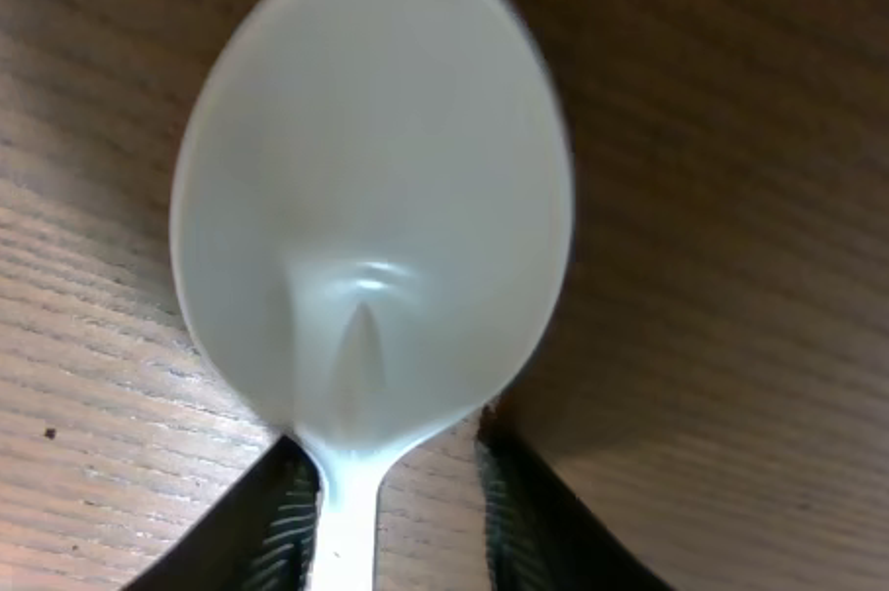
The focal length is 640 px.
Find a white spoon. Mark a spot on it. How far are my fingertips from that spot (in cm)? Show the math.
Where the fingertips would meet: at (387, 465), depth ≈ 9.5 cm
White spoon: at (373, 210), depth ≈ 6.7 cm
Ahead = object depth - fingertip depth = 6.7 - 9.5 = -2.8 cm
Right of the fingertips ≈ -0.1 cm
Down from the fingertips ≈ -3.7 cm
Distance = sqrt(ahead^2 + right^2 + down^2) = sqrt((-2.8)^2 + (-0.1)^2 + (-3.7)^2) = 4.6 cm
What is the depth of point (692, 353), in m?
0.085
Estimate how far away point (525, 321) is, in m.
0.075
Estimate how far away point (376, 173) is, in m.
0.065
